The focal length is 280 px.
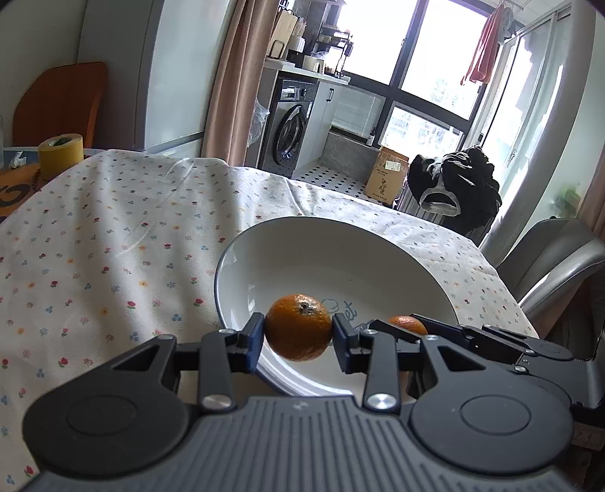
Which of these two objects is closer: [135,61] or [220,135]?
[135,61]

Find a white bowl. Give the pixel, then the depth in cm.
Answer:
[340, 246], 28.6 cm

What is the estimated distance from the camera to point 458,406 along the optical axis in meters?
0.052

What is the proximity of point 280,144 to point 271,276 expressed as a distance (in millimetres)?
1654

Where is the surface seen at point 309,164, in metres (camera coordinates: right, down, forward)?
(0.101, -0.812, 2.517)

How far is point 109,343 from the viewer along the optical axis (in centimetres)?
15.6

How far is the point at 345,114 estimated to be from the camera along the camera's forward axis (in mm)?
2559

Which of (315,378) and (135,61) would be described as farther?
(135,61)

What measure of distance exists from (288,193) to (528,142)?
1.442 metres

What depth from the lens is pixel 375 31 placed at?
2004 millimetres

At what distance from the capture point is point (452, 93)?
2009mm

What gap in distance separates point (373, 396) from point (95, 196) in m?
0.347

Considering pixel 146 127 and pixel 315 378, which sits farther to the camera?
pixel 146 127

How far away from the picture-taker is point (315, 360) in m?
0.196

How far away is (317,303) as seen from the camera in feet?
0.467

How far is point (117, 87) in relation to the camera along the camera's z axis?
2.198ft

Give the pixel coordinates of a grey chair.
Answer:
(556, 257)

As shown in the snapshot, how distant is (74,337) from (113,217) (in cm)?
14.9

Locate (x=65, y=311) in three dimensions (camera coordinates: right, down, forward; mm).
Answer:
(-182, 46, 159)
